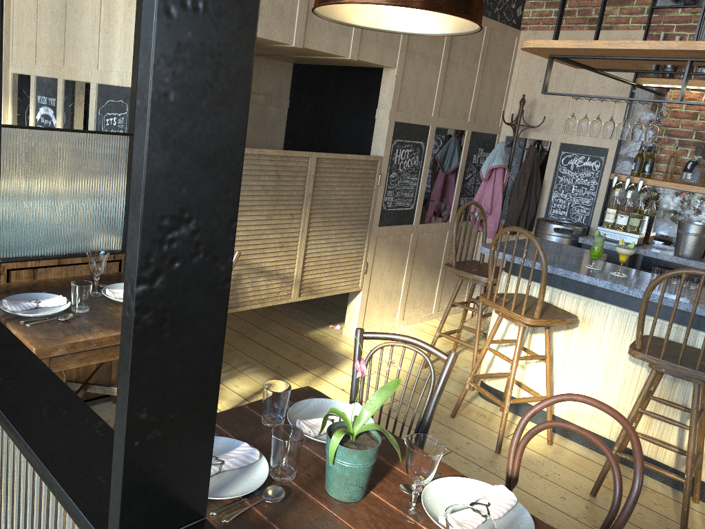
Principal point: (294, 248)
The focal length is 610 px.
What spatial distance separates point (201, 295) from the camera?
0.91ft

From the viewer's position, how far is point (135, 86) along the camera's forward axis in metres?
2.92

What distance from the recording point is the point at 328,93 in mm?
5903

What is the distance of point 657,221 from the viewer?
4.51 meters

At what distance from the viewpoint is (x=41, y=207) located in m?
2.79

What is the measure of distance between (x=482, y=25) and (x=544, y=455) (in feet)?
10.6

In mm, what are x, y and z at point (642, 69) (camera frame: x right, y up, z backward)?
(2119, 1091, -3701)

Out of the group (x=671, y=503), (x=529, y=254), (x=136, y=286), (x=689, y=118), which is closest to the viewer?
(x=136, y=286)

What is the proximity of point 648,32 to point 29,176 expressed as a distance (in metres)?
4.37

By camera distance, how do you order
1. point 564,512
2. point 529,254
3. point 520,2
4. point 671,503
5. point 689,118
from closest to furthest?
1. point 564,512
2. point 671,503
3. point 529,254
4. point 689,118
5. point 520,2

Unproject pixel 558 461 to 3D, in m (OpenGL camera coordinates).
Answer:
(1.41, -1.13, -3.23)

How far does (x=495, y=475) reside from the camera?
3021mm

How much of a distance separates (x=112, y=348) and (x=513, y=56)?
4.32 meters

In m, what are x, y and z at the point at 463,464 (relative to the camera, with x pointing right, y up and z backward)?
(0.86, -1.10, -3.08)

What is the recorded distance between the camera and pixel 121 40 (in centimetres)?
303

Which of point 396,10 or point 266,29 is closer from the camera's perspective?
point 396,10

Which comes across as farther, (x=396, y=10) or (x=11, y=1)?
(x=11, y=1)

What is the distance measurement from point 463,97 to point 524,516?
3.89 m

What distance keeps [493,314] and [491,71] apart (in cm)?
226

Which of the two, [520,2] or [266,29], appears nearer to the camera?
[266,29]

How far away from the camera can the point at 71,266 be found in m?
2.93

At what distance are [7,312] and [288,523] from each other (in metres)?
1.56

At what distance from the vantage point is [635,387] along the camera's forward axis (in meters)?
3.20
